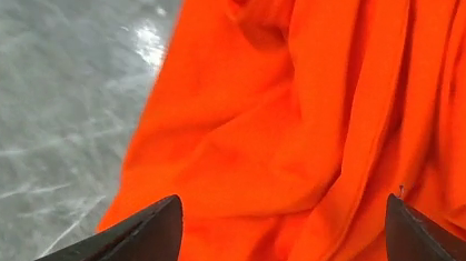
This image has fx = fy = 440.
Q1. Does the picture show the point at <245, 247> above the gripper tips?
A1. No.

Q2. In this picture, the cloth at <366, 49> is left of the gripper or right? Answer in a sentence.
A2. I'd say right.

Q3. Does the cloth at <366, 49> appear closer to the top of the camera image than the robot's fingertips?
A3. Yes.

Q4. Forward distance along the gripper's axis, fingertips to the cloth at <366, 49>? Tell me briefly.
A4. About 9.6 cm, forward only.

